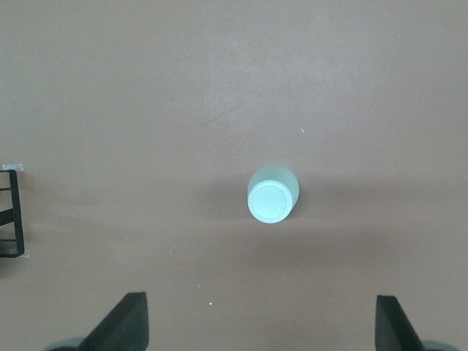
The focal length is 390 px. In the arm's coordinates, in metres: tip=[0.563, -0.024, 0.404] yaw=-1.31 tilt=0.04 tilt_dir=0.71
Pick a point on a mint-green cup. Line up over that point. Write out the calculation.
Mint-green cup: at (274, 189)
Spot straight below the gripper: (284, 189)
Gap right in the image ≈ -0.012 m
Gap up in the image ≈ 0.000 m
Image right, in the arm's axes = (cos(yaw), sin(yaw)) = (cos(-1.31), sin(-1.31)) = (0.258, -0.966)
Image up, in the arm's axes = (-sin(yaw), cos(yaw)) = (0.966, 0.258)
Move = gap right · image right + gap up · image up = -0.012 · (0.258, -0.966) + 0.000 · (0.966, 0.258) = (-0.003, 0.012) m
Target = tip + move = (0.563, -0.024) + (-0.003, 0.012) = (0.560, -0.012) m
Length of the move = √((-0.003)² + 0.012²) = 0.012 m
Lined up before moving (within 0.02 m)? 0.012 < 0.02, so yes
